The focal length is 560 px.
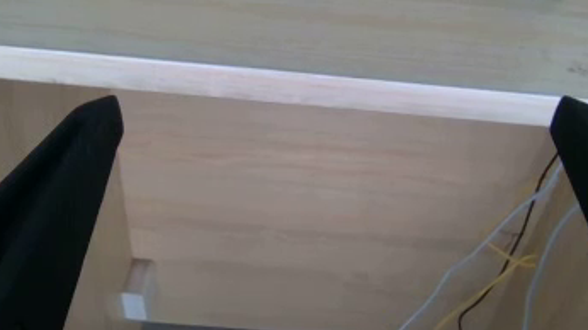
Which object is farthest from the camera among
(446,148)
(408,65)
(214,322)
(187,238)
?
(214,322)

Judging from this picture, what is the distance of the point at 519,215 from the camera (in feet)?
2.972

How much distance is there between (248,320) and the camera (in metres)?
1.165

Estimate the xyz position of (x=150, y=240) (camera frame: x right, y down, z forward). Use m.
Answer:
(-0.258, 0.136, 1.007)

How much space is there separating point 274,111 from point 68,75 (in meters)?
0.545

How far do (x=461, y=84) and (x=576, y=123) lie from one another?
0.501 ft

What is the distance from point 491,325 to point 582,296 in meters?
0.308

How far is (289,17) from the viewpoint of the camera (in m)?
0.309

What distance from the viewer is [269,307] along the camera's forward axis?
1.129 metres

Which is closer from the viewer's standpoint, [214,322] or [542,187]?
[542,187]

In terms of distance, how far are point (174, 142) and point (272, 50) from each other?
1.946 ft

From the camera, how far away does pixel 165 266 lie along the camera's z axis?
1.058 m

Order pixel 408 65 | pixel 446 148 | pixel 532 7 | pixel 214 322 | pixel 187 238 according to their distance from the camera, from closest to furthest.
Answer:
pixel 408 65 → pixel 532 7 → pixel 446 148 → pixel 187 238 → pixel 214 322

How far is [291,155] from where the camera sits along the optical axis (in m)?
0.865

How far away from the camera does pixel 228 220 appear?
0.966m

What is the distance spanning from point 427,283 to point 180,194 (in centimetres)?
48.7

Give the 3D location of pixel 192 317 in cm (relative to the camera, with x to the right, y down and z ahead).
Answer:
(-21.0, 31.6, 117.0)

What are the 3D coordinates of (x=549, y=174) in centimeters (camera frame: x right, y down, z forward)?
(39.3, 1.4, 84.6)

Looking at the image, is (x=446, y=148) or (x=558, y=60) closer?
(x=558, y=60)

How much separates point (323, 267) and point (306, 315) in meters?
0.153

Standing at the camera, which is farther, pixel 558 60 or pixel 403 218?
pixel 403 218

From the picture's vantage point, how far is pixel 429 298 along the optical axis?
1079 mm

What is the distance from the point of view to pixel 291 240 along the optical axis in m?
0.995
